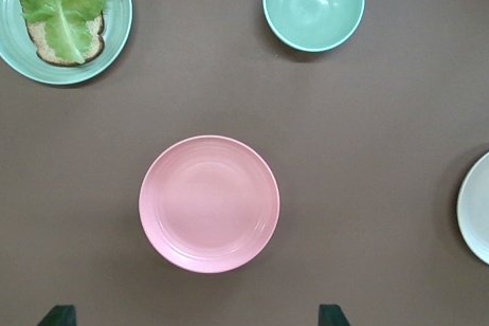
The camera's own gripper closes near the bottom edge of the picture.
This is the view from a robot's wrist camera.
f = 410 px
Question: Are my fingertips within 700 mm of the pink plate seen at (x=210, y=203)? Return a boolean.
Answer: True

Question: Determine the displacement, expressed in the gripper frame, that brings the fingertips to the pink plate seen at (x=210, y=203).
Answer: 12 mm to the left, then 41 mm down, then 435 mm forward

